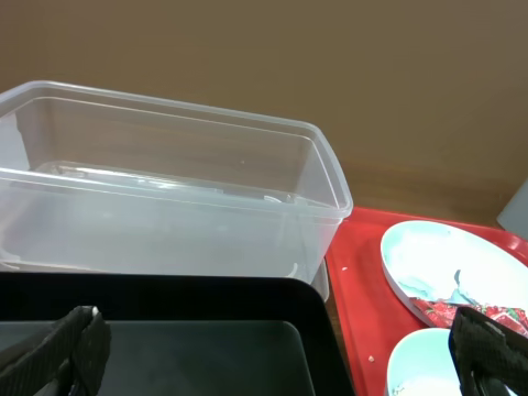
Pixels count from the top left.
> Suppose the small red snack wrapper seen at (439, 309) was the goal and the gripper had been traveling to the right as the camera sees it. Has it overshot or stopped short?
stopped short
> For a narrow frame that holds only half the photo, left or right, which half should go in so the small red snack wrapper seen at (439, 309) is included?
right
